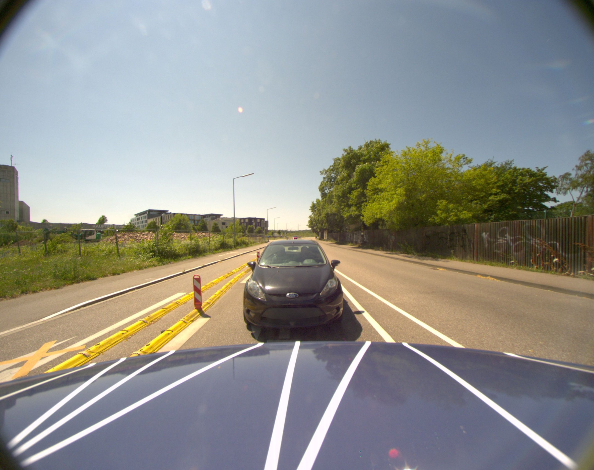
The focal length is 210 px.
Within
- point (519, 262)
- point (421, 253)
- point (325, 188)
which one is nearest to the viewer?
point (519, 262)

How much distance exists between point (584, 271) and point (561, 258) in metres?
0.69

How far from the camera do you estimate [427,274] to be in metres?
9.09

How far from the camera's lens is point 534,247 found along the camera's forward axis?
8.40 meters

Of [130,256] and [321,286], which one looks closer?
[321,286]

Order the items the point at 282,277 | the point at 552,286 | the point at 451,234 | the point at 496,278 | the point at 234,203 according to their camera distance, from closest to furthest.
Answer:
the point at 282,277
the point at 552,286
the point at 496,278
the point at 451,234
the point at 234,203

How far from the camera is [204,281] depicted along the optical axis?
7.97 m

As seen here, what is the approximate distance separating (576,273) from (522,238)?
2.02 meters

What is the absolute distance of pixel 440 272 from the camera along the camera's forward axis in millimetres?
9920

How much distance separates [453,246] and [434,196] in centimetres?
443

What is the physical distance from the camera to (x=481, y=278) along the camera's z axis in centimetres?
796

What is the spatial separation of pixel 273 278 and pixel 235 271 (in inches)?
266

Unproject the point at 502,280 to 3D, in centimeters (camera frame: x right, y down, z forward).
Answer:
(723, 152, 739)

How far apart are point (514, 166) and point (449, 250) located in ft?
190

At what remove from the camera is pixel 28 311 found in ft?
16.0

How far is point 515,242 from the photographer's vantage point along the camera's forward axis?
357 inches

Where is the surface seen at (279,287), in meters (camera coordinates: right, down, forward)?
(-0.30, 0.80, 3.35)

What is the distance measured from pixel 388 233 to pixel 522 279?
12583 millimetres

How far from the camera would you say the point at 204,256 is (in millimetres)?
16326

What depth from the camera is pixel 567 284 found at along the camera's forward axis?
657 cm

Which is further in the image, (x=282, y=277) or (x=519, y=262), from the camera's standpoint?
(x=519, y=262)

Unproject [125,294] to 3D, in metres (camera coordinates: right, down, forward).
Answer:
(-5.12, 1.68, 6.17)

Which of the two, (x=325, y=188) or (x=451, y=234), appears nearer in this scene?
(x=451, y=234)
